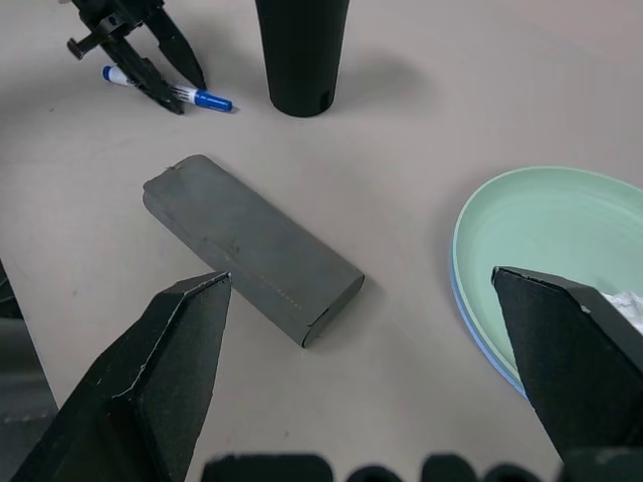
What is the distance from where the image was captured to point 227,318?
88 millimetres

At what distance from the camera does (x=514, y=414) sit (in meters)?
0.078

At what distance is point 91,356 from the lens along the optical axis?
0.084 meters

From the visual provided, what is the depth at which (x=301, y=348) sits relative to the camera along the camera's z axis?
3.34 inches

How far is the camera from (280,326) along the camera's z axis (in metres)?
0.079

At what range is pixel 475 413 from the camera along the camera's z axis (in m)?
0.078

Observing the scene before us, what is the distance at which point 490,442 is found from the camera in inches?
2.98

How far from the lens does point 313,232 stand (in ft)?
0.329
